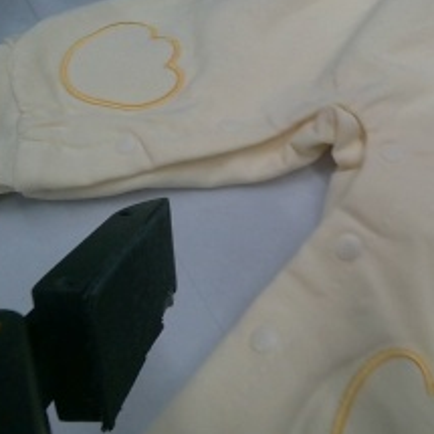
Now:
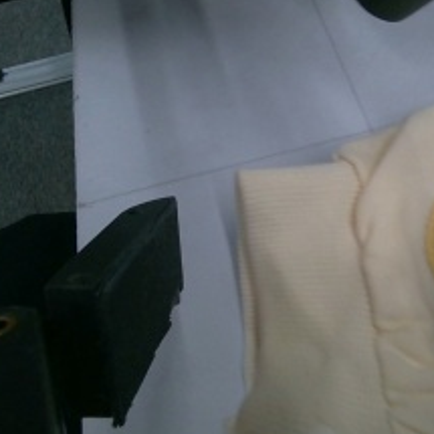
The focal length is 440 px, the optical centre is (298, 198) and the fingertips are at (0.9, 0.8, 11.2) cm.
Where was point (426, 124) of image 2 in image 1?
[53, 22]
